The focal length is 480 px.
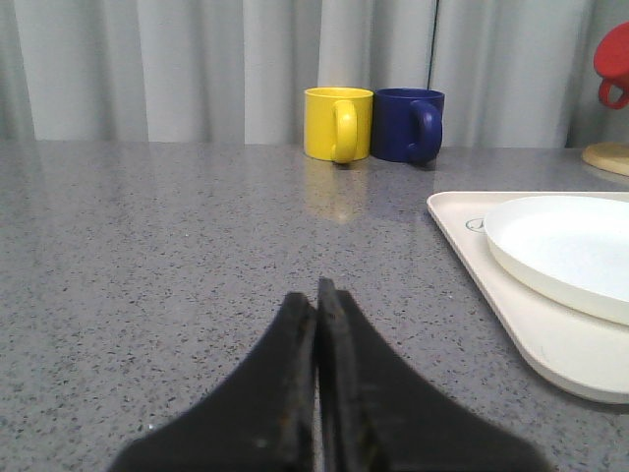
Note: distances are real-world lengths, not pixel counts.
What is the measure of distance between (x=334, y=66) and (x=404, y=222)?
1.027 feet

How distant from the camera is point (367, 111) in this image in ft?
1.96

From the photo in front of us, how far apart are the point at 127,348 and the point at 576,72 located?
0.66m

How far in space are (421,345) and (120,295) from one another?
0.18m

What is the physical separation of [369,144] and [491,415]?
1.468 ft

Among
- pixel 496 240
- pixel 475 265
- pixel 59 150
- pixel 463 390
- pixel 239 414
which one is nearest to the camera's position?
pixel 239 414

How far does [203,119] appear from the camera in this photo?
0.69m

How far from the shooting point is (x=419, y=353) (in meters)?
0.25

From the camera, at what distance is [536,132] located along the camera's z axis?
0.68 m

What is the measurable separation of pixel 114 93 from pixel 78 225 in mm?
346

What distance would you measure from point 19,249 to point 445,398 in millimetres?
371

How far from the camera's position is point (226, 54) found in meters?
0.66

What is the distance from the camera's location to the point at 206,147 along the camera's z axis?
2.174ft

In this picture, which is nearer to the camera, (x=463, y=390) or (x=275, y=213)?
(x=463, y=390)

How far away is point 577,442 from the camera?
200mm

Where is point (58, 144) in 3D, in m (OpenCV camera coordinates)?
(-0.349, -0.095, 0.661)

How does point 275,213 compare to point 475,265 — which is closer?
point 475,265

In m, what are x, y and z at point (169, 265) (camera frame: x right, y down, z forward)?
(-0.102, 0.036, 0.337)

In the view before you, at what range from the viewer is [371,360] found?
0.277 ft

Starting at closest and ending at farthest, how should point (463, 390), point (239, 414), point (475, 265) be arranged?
1. point (239, 414)
2. point (463, 390)
3. point (475, 265)

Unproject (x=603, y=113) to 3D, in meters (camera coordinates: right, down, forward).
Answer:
(0.408, -0.142, 0.687)

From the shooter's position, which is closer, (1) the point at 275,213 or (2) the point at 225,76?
(1) the point at 275,213

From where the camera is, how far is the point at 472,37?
650 millimetres
